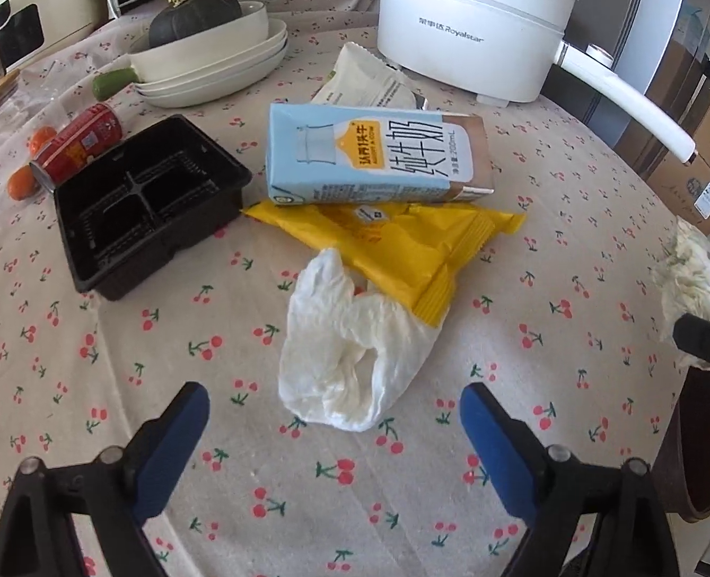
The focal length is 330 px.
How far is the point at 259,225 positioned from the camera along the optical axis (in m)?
0.188

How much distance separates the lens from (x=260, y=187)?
0.203 m

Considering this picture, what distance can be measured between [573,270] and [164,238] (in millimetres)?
248

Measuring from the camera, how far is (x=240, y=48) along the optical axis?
225 mm

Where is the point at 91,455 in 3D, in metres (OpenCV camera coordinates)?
(-0.134, 0.086, 0.110)

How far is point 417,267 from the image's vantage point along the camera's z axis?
0.431 feet

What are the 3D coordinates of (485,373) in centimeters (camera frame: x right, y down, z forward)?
(6.6, 4.2, 15.0)

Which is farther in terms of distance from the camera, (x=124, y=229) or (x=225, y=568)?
(x=124, y=229)

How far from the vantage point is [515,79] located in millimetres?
265

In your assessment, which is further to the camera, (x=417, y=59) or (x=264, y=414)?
(x=417, y=59)

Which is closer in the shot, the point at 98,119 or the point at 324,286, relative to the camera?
the point at 324,286

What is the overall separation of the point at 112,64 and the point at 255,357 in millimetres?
405

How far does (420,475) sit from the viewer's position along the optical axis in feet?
0.420

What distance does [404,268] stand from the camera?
0.133 metres

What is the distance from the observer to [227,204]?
0.171 meters

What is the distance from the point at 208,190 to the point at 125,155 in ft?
0.254

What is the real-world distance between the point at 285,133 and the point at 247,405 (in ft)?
0.421

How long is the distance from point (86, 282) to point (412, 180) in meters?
0.170

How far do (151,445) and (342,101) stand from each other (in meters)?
0.199

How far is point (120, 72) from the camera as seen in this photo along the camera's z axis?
20.0cm

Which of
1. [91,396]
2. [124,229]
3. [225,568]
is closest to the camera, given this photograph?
[225,568]

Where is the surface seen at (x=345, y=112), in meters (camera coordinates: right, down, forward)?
(-0.003, -0.088, 0.146)

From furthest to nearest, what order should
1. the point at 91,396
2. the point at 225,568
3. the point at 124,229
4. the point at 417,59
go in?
the point at 417,59, the point at 124,229, the point at 91,396, the point at 225,568
